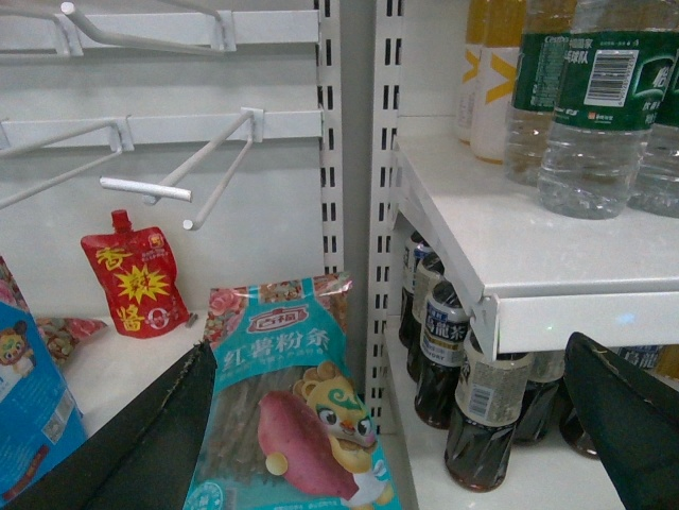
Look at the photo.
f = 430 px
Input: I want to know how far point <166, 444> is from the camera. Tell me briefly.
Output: Measured from the camera, point <166, 444> is 7.6 cm away.
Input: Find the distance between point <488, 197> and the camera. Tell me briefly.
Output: Looking through the camera, point <488, 197> is about 34.9 cm away.
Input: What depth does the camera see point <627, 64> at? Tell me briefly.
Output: The z-distance from the camera to point <627, 64> is 25.0 cm.
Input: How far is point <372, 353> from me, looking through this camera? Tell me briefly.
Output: Relative to the camera, point <372, 353> sits at a depth of 69.4 cm.
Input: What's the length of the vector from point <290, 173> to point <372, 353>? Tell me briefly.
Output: The 3D distance between point <290, 173> and point <372, 353> comes to 32.0 cm.
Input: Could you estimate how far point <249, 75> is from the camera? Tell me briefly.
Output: The camera sees point <249, 75> at a depth of 47.7 cm.
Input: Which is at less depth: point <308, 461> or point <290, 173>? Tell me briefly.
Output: Looking at point <308, 461> and point <290, 173>, what sits nearer the lens is point <308, 461>.
